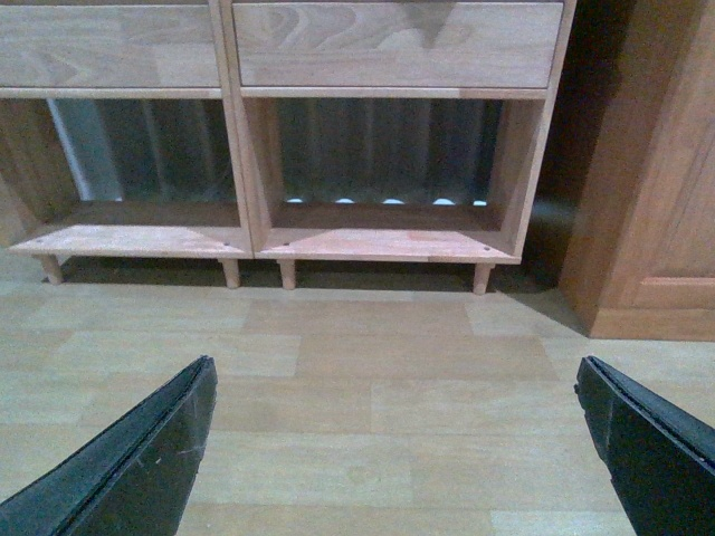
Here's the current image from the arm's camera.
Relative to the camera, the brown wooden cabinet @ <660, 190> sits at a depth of 77.5 cm.
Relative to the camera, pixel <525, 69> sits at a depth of 81.2 cm.
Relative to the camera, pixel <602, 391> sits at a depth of 9.1 cm.
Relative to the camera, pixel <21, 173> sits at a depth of 99.2 cm.
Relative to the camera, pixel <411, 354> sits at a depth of 89.5 cm.
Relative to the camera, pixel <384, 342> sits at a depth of 92.0 cm.
